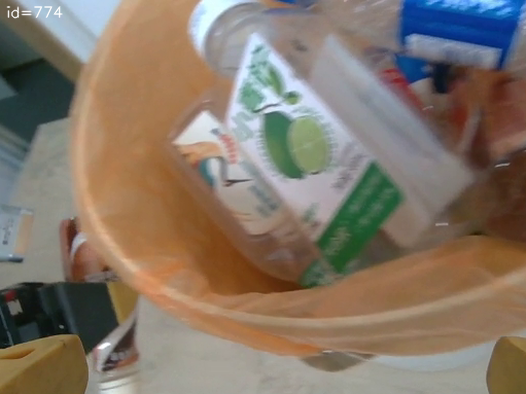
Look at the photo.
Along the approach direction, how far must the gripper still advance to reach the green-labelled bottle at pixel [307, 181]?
The green-labelled bottle at pixel [307, 181] is 3.3 inches ahead.
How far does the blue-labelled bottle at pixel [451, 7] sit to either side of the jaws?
My estimate is 2.3 inches right.
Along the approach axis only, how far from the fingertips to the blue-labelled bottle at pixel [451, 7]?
The blue-labelled bottle at pixel [451, 7]: 3.6 inches.
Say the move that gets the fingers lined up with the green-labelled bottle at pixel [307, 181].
Translate 0.3 inches right and 0.3 inches up.
